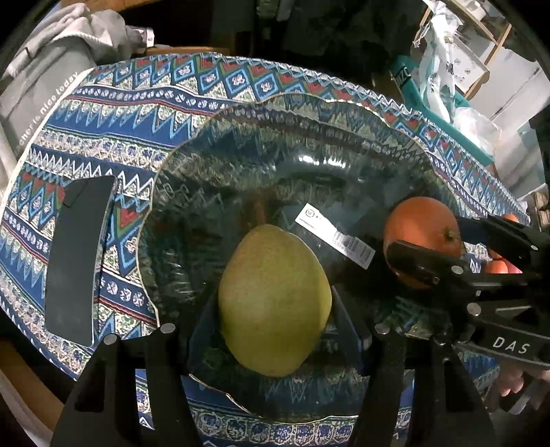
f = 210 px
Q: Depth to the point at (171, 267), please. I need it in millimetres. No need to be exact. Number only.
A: 149
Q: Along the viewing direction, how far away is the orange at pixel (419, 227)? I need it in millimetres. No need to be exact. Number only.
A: 106
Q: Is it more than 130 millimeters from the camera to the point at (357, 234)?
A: Yep
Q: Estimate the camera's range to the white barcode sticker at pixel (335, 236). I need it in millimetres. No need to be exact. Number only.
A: 173
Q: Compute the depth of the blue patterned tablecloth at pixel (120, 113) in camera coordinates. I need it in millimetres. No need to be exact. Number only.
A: 171
